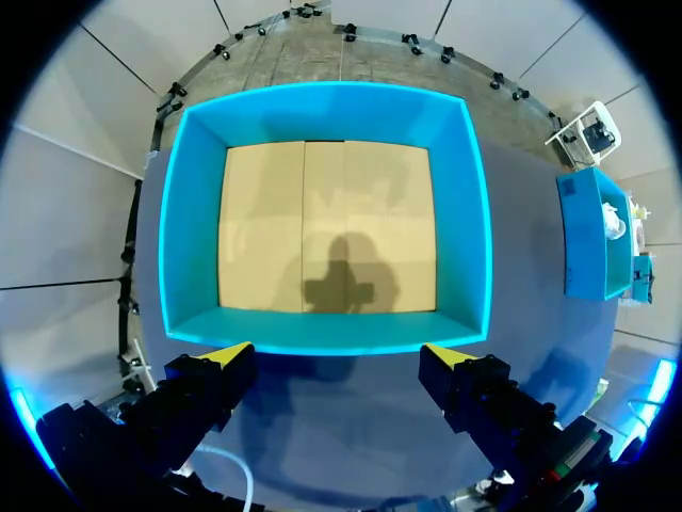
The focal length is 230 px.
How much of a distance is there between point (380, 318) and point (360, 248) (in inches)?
4.26

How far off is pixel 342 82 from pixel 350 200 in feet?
0.58

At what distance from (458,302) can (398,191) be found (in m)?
0.19

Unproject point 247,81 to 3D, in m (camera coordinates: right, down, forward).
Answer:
(-0.641, -1.261, 1.111)

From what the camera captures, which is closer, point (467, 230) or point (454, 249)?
point (467, 230)

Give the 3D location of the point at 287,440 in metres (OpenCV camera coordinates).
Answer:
(-0.105, 0.360, 0.342)

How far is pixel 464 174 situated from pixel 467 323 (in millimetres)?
186

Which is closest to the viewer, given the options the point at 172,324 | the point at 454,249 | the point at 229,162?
the point at 172,324

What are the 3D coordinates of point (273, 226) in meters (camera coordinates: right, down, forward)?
(-0.102, -0.054, 0.337)

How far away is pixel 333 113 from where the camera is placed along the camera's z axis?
0.863ft

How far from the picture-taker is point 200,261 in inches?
11.33

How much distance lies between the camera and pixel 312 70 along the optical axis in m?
1.11

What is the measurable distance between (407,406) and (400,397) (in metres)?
0.03

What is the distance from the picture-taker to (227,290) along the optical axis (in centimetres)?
33.7

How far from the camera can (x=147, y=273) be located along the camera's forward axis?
0.34m

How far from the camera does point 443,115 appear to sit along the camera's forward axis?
239 mm

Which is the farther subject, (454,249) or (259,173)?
(259,173)

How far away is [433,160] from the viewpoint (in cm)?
32.4

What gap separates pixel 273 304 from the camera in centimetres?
33.7

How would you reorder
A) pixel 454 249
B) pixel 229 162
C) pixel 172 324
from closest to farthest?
1. pixel 172 324
2. pixel 454 249
3. pixel 229 162

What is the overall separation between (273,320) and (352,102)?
307 mm

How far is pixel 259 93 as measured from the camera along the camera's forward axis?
0.676 feet

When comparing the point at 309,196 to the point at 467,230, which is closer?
the point at 467,230
